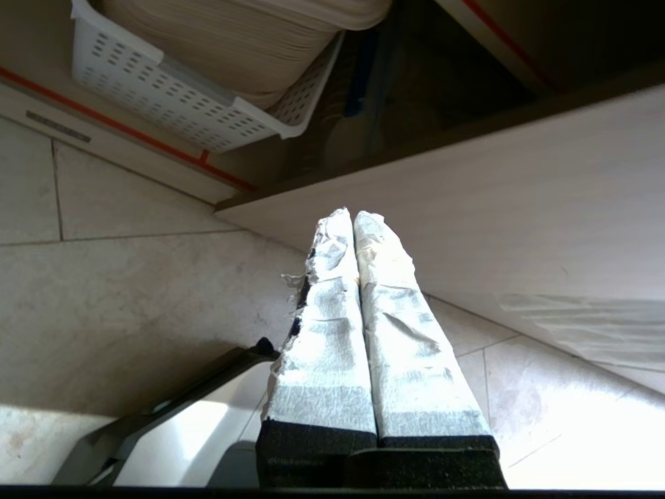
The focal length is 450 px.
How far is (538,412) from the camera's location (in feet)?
4.206

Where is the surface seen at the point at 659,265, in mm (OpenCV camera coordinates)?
(299, 14, 417)

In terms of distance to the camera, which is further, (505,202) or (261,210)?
(261,210)

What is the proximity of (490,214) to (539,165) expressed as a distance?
108mm

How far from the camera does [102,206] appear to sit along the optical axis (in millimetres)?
631

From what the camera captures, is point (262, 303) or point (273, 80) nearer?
point (273, 80)

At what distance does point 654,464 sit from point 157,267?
2.041 meters

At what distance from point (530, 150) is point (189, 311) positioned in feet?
1.868

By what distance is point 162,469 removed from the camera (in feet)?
1.430

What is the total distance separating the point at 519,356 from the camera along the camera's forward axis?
48.72 inches

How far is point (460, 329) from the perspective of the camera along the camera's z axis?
1094 millimetres

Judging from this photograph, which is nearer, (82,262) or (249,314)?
(82,262)

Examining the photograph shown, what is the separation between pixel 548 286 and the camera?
59.4 centimetres

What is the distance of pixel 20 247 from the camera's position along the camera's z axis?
22.40 inches

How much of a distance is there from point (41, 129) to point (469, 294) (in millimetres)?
723

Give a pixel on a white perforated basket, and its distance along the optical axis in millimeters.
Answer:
[175, 91], 476 millimeters

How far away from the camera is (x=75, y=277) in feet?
1.989

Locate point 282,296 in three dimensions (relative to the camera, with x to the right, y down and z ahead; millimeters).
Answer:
(-92, 86, 803)
